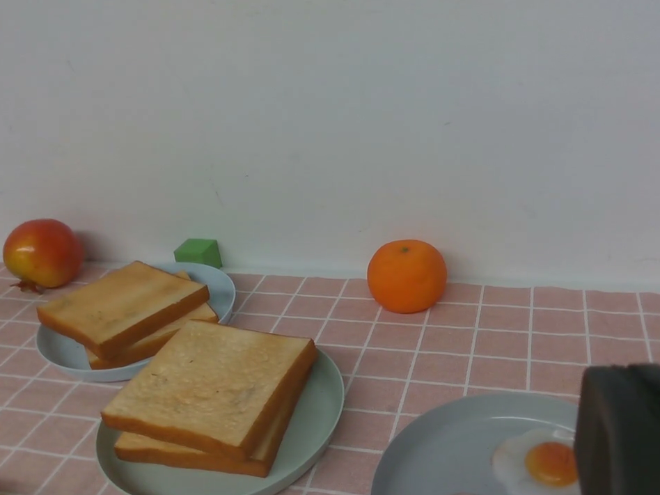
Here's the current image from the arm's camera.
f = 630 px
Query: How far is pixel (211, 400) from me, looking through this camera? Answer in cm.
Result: 45.8 cm.
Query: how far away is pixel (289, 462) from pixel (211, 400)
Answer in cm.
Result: 7.1 cm.
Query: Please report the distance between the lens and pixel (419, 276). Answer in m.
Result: 0.580 m.
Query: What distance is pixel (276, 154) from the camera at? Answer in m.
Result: 0.639 m.
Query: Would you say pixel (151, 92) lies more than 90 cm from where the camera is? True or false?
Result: False.
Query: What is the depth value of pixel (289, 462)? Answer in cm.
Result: 45.3 cm.
